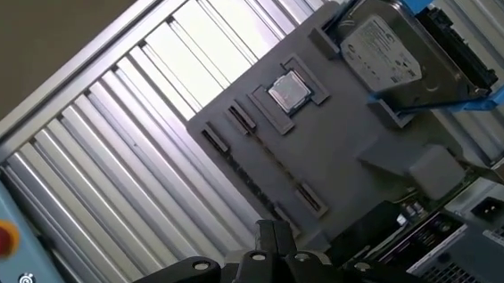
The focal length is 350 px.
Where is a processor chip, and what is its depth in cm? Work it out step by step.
Position in the image: (289, 92)
Edge pixels: (278, 78), (301, 105)
Span in the image = √((301 − 278)² + (105 − 78)²) = 35 px
True span ≈ 3.6 cm
Depth = focal length × true span ÷ span in the image = 350 × 3.6 ÷ 35 = 36.0 cm
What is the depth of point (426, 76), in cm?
24.9
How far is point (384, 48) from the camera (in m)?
0.271
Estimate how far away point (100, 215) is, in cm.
37.9
